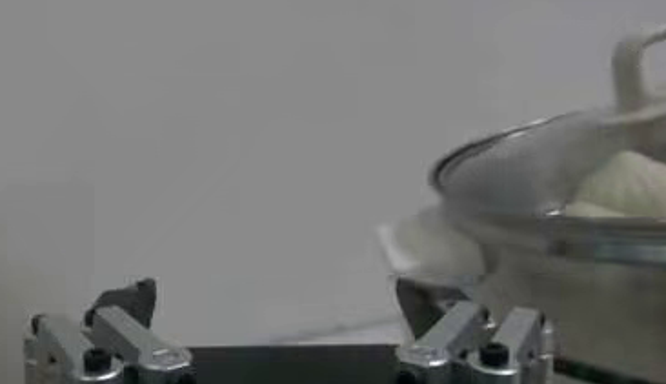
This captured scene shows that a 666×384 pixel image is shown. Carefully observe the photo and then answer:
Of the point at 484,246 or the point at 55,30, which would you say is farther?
the point at 55,30

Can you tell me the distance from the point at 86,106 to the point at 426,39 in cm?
37.7

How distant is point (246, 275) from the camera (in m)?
0.68

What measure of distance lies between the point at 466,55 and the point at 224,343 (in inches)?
16.51

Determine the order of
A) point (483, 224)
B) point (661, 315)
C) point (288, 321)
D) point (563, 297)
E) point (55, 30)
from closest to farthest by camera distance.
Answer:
point (661, 315), point (563, 297), point (483, 224), point (55, 30), point (288, 321)

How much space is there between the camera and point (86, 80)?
620 mm

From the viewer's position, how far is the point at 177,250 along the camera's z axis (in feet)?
2.19

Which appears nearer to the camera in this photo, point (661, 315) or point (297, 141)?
point (661, 315)

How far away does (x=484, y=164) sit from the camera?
428mm

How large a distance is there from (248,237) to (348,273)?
12.0 centimetres

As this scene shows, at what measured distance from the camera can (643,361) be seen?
0.26m

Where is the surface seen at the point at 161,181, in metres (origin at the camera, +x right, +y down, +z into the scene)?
(-0.193, -0.012, 0.650)

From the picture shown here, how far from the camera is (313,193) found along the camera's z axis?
67.0 centimetres

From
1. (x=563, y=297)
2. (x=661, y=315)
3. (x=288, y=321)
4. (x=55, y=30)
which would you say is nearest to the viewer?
(x=661, y=315)

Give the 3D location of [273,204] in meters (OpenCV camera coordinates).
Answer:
(-0.068, 0.014, 0.668)

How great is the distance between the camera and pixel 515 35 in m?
0.66

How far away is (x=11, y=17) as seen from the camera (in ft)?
1.97

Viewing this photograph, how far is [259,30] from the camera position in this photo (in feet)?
2.06

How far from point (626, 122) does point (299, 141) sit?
31.4 centimetres

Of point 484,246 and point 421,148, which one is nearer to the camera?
point 484,246

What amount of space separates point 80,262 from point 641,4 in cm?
66.8

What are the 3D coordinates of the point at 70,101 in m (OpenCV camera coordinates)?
(-0.291, -0.100, 0.623)

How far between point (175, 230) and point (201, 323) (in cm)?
11.3
